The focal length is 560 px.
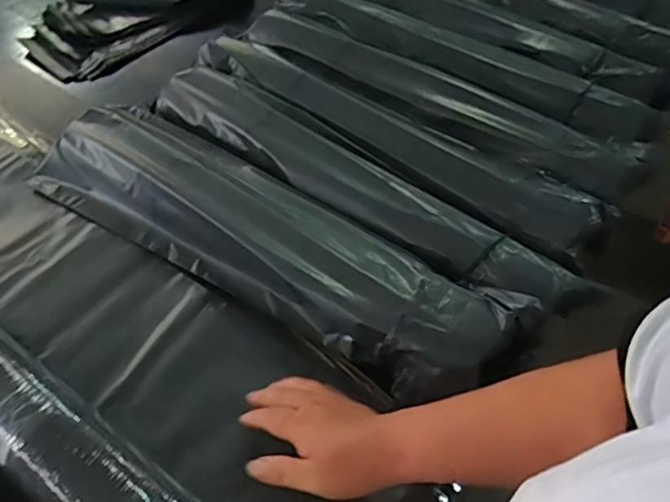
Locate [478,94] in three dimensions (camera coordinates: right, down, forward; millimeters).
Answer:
(234, -255, 913)

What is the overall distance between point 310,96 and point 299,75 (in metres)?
0.046

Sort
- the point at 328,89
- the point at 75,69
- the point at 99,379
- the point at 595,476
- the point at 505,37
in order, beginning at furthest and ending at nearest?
the point at 505,37
the point at 75,69
the point at 328,89
the point at 99,379
the point at 595,476

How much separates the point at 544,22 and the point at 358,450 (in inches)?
44.02

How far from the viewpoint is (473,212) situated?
72.9cm

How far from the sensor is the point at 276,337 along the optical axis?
0.637m

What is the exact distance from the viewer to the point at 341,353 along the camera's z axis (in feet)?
2.043

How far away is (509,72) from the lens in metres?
1.001

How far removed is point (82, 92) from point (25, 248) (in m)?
0.365

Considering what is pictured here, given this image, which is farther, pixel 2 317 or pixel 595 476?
pixel 2 317

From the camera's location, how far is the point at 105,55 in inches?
39.73

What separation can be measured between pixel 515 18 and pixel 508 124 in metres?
0.459

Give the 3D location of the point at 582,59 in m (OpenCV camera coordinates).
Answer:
(0.503, -0.389, 1.143)

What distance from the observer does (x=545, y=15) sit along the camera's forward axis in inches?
50.54

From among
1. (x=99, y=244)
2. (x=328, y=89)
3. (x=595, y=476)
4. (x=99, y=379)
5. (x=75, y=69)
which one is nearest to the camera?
(x=595, y=476)

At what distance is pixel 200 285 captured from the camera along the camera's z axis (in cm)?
67.8

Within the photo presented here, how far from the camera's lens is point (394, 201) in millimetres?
705

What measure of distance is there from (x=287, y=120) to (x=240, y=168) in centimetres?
10.5

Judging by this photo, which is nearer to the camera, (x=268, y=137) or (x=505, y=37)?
(x=268, y=137)

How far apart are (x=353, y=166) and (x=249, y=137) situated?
14.9 cm

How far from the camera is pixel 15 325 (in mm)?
648

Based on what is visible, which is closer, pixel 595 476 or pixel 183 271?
pixel 595 476

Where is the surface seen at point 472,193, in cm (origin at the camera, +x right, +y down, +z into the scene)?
(18.5, -7.7, 75.6)
